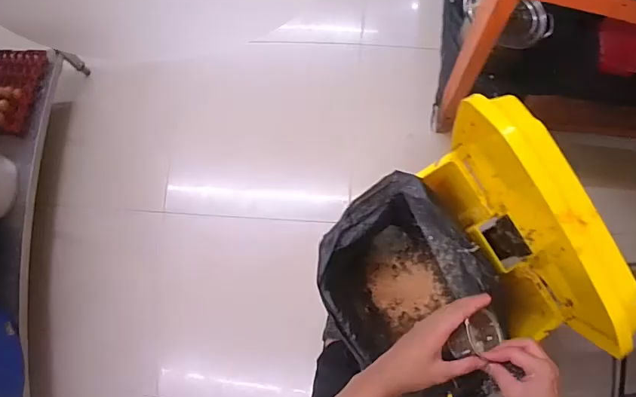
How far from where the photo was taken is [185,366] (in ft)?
4.331

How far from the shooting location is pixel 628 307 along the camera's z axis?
44.0cm

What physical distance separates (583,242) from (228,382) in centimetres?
113.3

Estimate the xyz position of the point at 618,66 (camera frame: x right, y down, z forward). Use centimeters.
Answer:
(94.3, -43.6, 122.0)

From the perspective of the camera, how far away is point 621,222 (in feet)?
4.727

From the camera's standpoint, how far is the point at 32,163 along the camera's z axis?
1.315 metres

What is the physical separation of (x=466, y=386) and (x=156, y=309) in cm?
95.9

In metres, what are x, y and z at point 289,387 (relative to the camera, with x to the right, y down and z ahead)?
(-0.099, 0.551, 1.288)

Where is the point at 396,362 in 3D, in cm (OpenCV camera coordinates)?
(8.6, 19.0, 51.0)

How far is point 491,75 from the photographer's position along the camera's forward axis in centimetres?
132.9

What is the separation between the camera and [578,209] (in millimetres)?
459

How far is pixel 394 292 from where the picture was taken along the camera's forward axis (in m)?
1.070

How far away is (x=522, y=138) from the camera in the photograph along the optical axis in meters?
0.483

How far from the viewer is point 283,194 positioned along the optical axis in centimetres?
146.6
